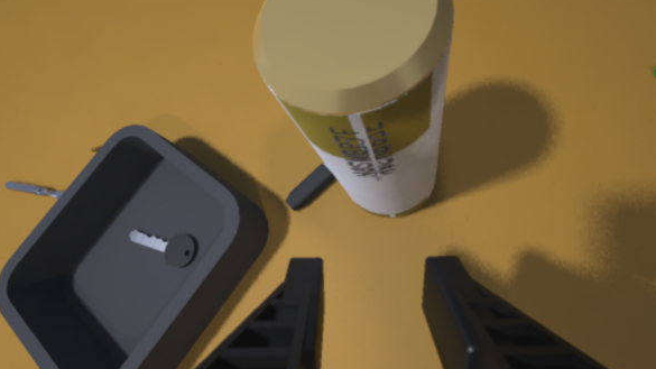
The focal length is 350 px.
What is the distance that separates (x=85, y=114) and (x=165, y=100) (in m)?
0.073

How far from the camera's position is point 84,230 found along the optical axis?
23.8 centimetres

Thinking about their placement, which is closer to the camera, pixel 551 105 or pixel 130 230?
pixel 551 105

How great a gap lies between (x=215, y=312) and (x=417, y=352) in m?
0.118

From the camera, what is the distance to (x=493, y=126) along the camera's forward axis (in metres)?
0.205

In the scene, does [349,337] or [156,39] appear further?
[156,39]

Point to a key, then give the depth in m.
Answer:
(171,248), 0.227 m

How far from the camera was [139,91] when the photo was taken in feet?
0.930

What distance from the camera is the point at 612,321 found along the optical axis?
0.163m

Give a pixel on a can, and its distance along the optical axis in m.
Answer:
[362, 81], 0.081 m

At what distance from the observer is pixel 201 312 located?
0.198m

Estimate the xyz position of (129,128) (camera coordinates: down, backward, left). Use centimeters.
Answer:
(-3.5, -22.3, 12.3)

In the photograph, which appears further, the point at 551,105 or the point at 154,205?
the point at 154,205

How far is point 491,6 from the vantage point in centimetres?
22.7

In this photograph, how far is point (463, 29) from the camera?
0.747ft

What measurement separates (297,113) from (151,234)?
18.9 centimetres

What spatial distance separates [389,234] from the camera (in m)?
0.202

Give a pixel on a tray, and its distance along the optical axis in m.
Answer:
[123, 283], 0.233 m

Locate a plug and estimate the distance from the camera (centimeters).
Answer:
[310,187], 21.1 centimeters

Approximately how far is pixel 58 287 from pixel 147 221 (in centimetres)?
7.2

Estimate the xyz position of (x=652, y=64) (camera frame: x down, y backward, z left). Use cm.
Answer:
(-6.7, -19.2, -18.2)
